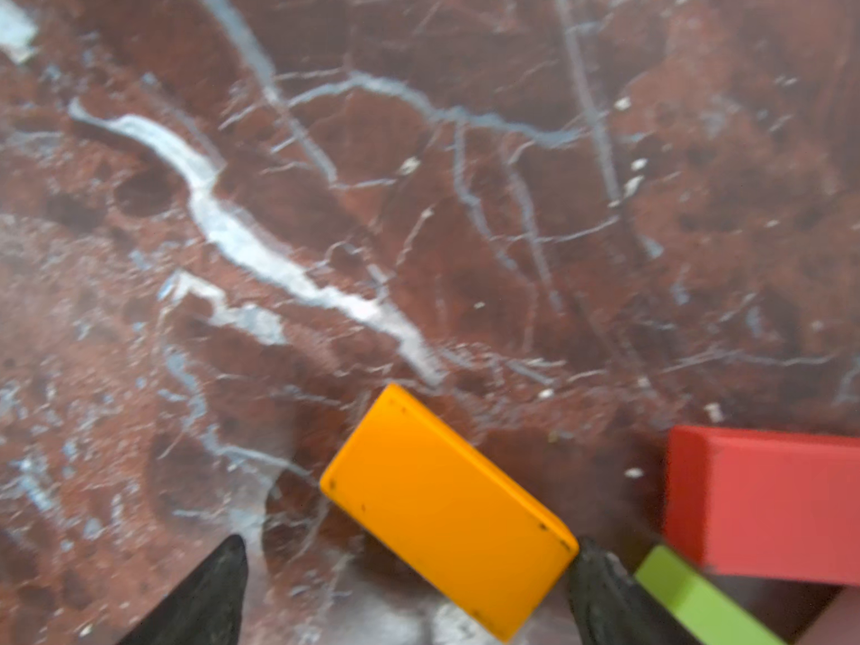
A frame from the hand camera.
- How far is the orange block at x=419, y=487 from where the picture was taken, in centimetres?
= 9.0
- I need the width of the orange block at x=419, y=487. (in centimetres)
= 3.0
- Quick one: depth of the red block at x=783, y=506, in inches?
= 3.4
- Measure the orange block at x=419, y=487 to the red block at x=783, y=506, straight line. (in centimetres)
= 8.3
